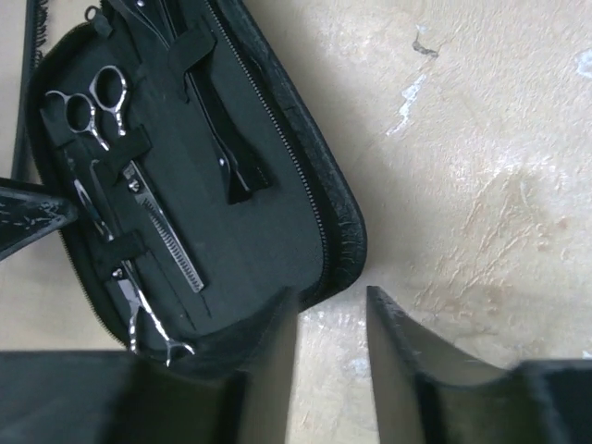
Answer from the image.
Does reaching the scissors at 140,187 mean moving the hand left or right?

left

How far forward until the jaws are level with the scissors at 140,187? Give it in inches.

3.7 inches

